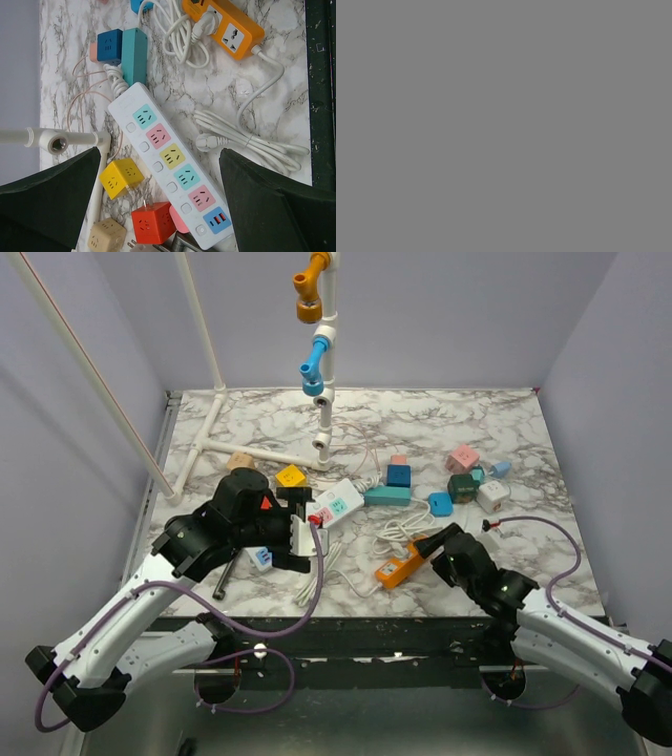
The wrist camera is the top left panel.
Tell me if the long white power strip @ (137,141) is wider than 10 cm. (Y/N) N
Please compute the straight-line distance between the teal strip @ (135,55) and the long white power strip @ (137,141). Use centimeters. 17.2 cm
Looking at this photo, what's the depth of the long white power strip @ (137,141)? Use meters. 0.363 m
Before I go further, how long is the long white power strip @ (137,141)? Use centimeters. 29.7 cm
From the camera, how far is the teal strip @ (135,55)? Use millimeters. 405 mm
